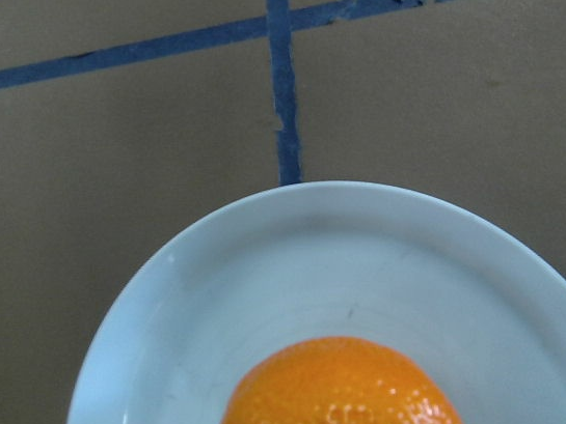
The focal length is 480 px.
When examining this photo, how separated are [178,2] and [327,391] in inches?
7.01

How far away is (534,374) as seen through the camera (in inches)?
6.12

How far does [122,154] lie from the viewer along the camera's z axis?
21.2 centimetres

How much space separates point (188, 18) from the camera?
0.21 meters

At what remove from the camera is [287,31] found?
0.659 feet

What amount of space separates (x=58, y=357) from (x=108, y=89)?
118mm

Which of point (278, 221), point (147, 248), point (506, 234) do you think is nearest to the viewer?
point (506, 234)

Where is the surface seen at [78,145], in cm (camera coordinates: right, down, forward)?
(-9.2, -3.0, 21.8)

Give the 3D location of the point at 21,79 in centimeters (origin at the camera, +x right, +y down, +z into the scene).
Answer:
(-12.6, -6.4, 23.2)

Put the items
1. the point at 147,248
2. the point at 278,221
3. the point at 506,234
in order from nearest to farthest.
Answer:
the point at 506,234 → the point at 278,221 → the point at 147,248

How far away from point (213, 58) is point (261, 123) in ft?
0.13

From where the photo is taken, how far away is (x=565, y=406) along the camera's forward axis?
5.96 inches

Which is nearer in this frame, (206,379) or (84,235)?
(206,379)

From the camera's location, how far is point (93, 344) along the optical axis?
0.18 metres

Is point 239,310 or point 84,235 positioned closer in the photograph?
point 239,310

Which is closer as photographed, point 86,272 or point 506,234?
point 506,234

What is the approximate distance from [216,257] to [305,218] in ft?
0.12

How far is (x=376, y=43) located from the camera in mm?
190

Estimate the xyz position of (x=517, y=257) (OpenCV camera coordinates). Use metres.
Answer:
(0.074, 0.014, 0.150)

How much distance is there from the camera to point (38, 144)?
22.4 cm

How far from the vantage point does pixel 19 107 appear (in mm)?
230

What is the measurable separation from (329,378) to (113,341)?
0.09m

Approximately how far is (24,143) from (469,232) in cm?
19.8
